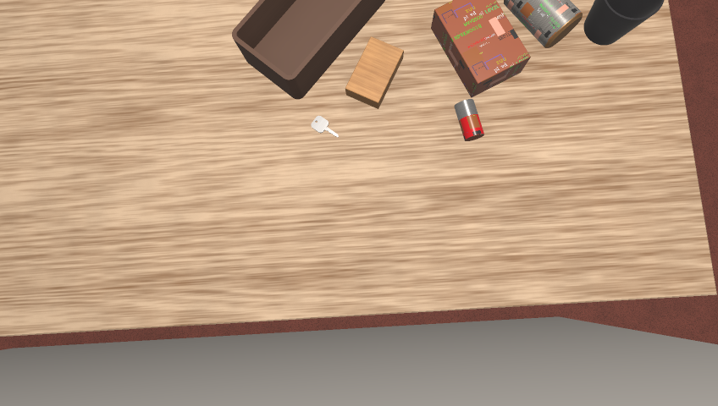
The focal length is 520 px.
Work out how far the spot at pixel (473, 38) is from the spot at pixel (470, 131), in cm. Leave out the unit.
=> 14.6
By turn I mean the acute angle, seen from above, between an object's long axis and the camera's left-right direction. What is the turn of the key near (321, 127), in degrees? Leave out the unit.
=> 36
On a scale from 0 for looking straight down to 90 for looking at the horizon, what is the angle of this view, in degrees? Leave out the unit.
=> 9
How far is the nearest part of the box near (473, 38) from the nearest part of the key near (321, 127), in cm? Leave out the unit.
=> 22.7
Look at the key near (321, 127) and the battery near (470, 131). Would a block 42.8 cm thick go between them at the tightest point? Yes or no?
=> no
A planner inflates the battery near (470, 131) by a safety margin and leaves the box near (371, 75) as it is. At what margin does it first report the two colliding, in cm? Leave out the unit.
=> 11.3
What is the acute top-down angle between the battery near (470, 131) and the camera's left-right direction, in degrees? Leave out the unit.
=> 75
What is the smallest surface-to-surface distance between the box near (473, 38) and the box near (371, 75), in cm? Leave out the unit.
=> 6.7
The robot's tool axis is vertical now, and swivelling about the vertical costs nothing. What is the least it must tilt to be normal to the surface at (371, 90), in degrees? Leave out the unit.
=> 0
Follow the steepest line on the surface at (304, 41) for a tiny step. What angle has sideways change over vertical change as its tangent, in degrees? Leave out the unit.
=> 90
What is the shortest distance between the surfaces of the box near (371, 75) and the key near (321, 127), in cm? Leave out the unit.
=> 5.5
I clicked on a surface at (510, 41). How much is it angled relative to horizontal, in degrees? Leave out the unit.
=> 0
